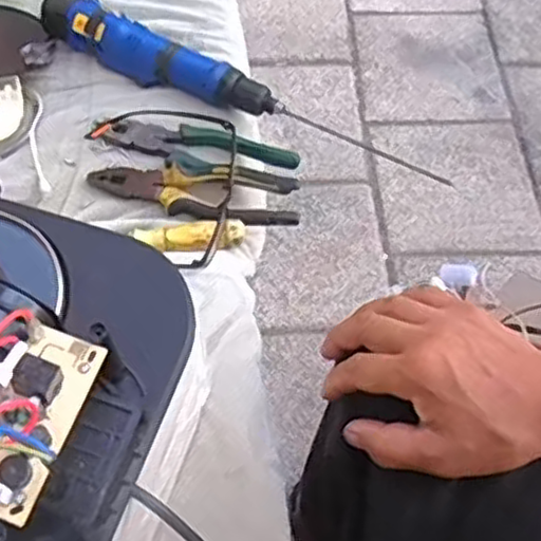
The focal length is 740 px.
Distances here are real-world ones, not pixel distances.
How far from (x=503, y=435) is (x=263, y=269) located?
0.64m

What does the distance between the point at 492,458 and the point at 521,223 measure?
74.0cm

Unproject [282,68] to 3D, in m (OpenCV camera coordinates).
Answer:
(0.020, -0.343, 1.245)

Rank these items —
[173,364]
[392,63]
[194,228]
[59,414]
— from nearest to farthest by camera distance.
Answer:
[59,414], [173,364], [194,228], [392,63]

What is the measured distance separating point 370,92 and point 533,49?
298mm

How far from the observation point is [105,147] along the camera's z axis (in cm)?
70.5

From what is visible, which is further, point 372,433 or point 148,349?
point 372,433

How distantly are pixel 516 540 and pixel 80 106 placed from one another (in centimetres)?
54.3

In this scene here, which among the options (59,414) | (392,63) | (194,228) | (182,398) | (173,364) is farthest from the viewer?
(392,63)

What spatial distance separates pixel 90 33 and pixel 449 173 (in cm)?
64.9

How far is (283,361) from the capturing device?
1.02 metres

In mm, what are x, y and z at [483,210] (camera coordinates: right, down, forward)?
(318, -91, 1148)

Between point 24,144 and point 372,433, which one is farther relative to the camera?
point 24,144

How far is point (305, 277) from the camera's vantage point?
1.08m

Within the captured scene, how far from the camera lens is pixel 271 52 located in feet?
4.16

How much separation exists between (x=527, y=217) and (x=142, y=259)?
84.6 centimetres

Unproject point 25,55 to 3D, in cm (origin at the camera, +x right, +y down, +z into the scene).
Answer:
(-25.6, -22.6, 74.6)

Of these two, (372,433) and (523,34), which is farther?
(523,34)

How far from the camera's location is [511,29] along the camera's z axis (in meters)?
1.32

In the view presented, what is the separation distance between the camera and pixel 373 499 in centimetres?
51.0

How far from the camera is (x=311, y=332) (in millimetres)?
1046

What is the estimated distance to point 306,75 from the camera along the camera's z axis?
48.56 inches

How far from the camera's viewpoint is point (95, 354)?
0.36 m
